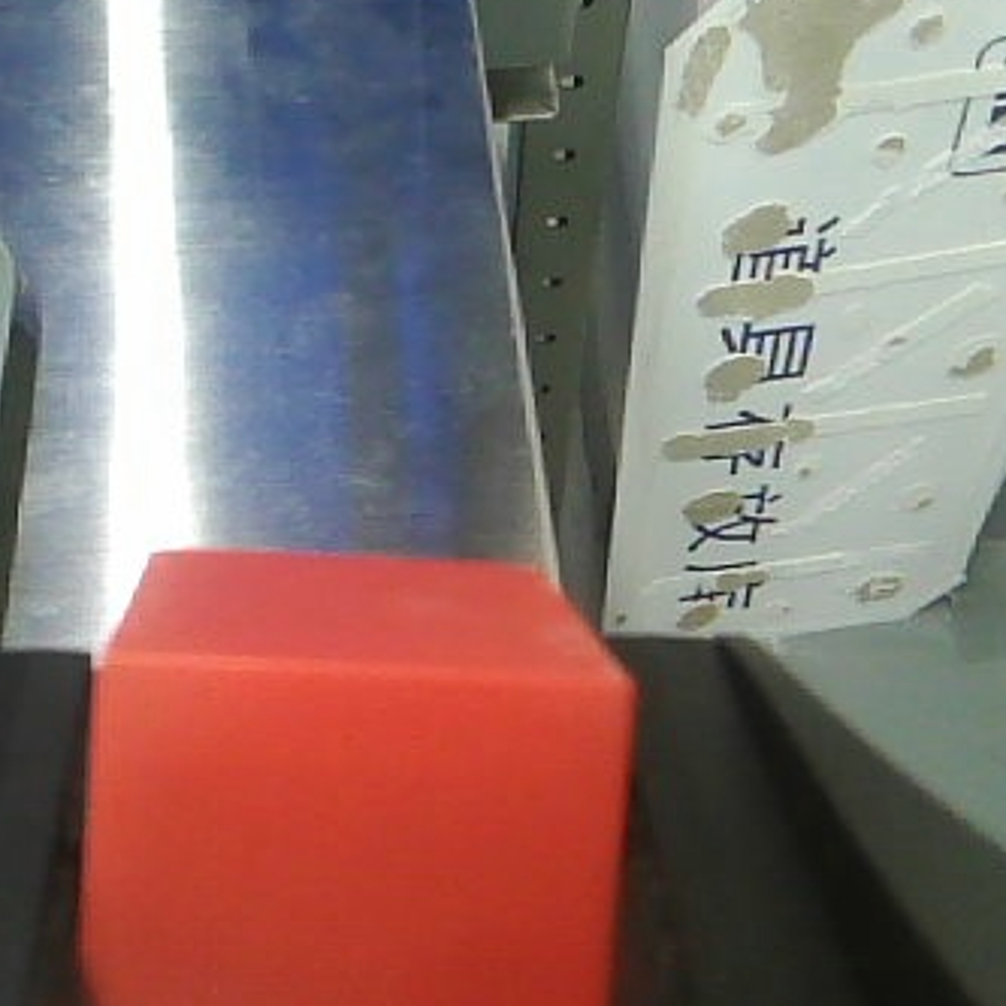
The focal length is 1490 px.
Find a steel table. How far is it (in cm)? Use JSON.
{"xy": [279, 209], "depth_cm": 43.6}
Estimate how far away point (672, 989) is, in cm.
7.7
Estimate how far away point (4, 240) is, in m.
0.436
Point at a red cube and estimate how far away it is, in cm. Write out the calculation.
Location: (357, 829)
Edges: (84, 827), (625, 851)
Size in the image = √((625 - 84)² + (851 - 827)²) = 542 px
Physical size ≈ 3.1 cm
Distance = focal length × physical size / size in the image = 1490 × 3.1 / 542 = 8.5 cm
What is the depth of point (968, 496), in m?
1.139
